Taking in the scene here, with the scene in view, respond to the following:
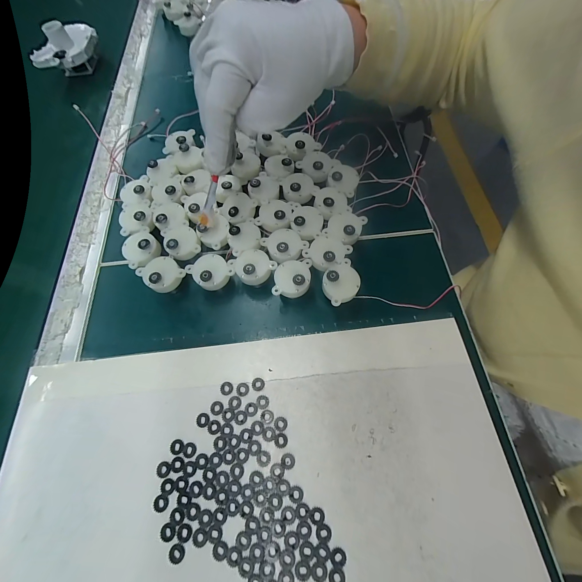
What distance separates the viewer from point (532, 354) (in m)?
0.19

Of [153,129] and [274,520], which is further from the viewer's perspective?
[153,129]

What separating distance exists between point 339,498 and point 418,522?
5.5cm

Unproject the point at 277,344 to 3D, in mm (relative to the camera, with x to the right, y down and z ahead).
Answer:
(-12, 48, 238)

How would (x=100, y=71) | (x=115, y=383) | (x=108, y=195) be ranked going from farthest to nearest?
(x=100, y=71) > (x=108, y=195) > (x=115, y=383)

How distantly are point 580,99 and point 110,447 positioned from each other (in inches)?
16.09

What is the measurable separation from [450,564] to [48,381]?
337mm

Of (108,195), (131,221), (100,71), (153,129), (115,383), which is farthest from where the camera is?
(100,71)

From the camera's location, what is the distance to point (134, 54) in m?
0.43

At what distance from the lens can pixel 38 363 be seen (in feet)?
0.79

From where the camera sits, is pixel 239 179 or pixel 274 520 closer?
pixel 274 520

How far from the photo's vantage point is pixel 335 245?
0.25 m

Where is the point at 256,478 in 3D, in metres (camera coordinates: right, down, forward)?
(-0.025, 0.139, 0.198)

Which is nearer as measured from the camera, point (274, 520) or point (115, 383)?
point (274, 520)

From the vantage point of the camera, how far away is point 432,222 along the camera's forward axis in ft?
0.93

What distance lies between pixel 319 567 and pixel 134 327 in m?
0.23

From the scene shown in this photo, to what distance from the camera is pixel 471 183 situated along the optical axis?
112.2 cm

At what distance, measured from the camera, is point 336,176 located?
0.884ft

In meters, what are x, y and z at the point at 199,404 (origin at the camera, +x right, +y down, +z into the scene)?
(-0.075, 0.094, 0.219)

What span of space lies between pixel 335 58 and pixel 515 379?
11.00 inches

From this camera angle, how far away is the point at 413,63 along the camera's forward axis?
0.796ft

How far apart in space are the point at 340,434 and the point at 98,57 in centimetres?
63.9

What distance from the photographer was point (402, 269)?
266 millimetres
